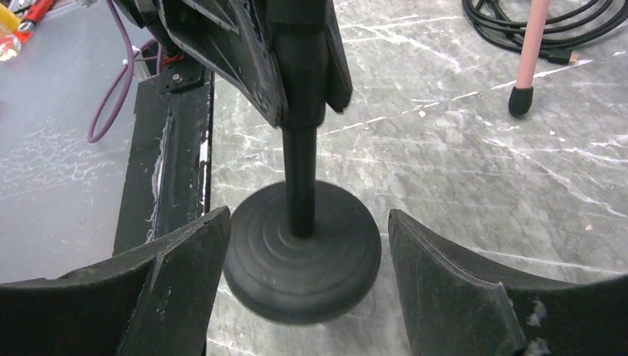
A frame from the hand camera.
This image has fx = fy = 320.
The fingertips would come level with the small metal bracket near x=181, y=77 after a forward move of 333 mm.
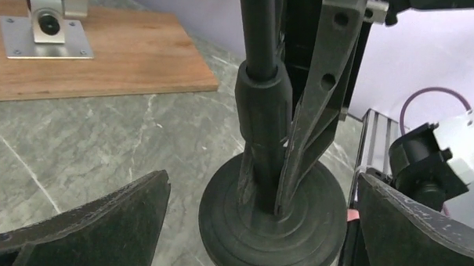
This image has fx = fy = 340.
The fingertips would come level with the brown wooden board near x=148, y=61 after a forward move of 339 mm.
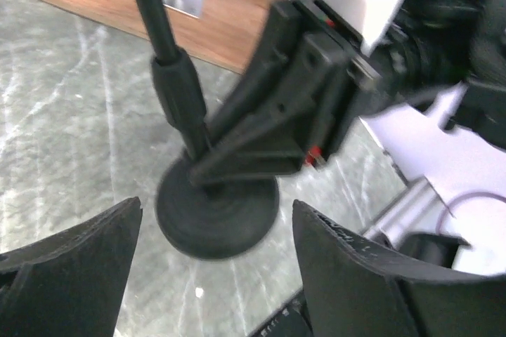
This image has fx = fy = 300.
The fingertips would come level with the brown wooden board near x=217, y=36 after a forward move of 386 mm.
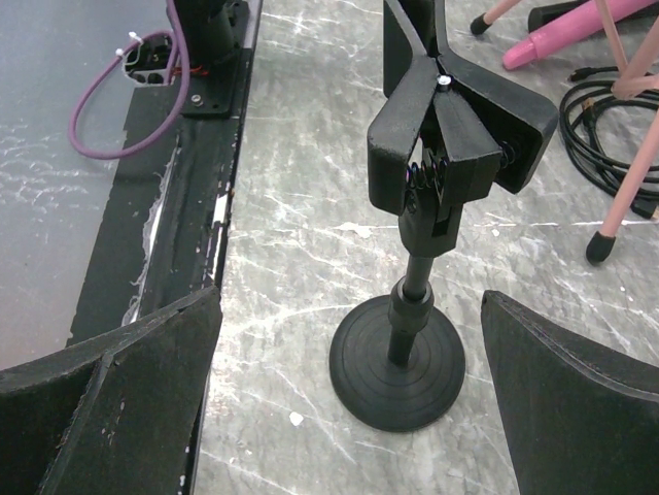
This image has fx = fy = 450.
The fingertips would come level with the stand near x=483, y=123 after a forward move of 24 mm.
